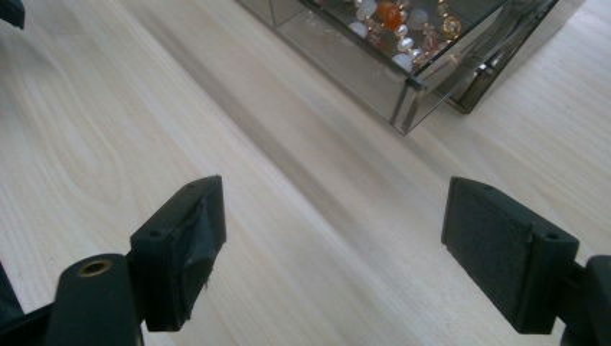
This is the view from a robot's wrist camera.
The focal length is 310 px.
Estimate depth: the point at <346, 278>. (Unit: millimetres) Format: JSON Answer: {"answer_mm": 162}
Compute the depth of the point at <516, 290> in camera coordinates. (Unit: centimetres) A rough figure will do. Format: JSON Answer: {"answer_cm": 7}
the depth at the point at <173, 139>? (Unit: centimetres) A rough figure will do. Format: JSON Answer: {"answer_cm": 20}
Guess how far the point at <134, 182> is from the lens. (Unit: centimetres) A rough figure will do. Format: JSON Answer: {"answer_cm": 18}
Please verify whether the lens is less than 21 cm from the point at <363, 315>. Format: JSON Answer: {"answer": true}
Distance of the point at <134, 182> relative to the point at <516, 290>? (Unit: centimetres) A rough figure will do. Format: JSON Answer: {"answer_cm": 19}
